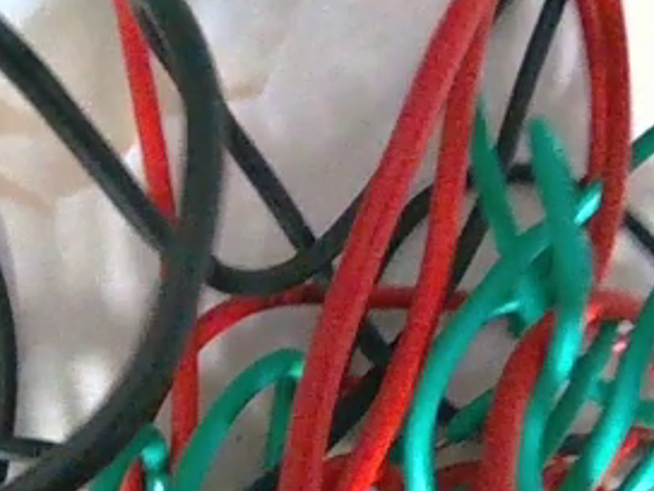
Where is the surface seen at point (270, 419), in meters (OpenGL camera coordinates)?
(-0.008, -0.023, -0.125)

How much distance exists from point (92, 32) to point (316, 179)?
0.038m

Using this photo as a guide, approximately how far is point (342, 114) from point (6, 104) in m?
0.048

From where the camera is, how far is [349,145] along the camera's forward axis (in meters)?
0.139

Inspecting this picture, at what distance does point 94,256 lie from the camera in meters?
0.127

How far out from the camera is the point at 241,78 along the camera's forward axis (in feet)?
0.450

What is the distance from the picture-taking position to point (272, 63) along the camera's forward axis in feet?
0.456

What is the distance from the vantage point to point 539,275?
10.7cm

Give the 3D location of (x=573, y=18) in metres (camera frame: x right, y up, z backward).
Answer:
(0.038, 0.036, -0.152)

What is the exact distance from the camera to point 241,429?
5.01 inches

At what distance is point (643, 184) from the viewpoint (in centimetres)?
15.0

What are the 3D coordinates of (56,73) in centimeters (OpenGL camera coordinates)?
(-3.8, 2.4, -13.1)

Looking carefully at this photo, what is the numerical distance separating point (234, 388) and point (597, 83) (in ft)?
0.230

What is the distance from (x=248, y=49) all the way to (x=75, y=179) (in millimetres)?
32

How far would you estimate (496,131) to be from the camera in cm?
14.5

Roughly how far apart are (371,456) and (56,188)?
0.192 feet

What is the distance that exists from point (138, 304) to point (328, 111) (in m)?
0.040

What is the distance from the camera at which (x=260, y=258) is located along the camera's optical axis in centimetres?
13.3
